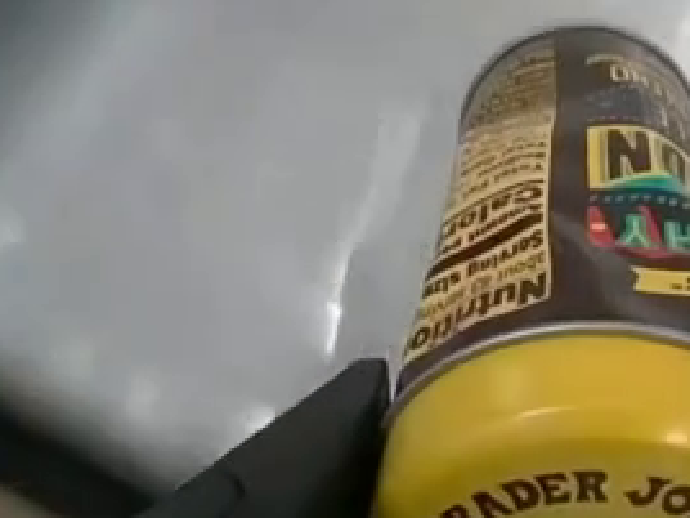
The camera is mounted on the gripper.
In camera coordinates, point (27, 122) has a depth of 26.1 centimetres.
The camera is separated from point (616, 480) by 7.2 centimetres.
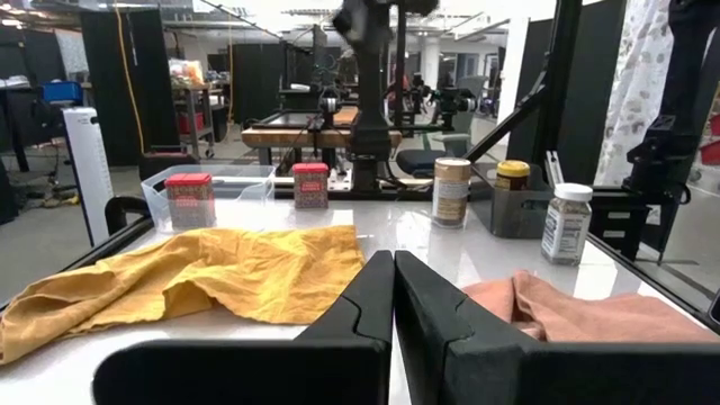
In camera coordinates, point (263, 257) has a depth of 48.3 centimetres.
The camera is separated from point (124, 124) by 356.0 centimetres.
